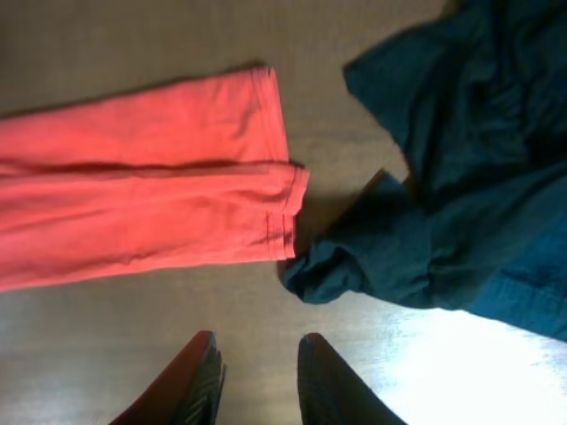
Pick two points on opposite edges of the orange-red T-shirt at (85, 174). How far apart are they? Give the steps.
Actual size ≈ 16.8 cm
Endpoints: (77, 107), (99, 275)
Apparent size = √((99 - 77)² + (275 - 107)²) = 169 px
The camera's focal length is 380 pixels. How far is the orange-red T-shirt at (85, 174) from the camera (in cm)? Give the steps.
Depth = focal length · actual size / apparent size = 380 · 16.8 / 169 = 37.8 cm
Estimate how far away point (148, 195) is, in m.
0.363
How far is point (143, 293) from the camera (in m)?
0.396
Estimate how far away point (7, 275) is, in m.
0.397
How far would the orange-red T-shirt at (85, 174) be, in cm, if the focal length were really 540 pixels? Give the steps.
Depth = focal length · actual size / apparent size = 540 · 16.8 / 169 = 53.7 cm
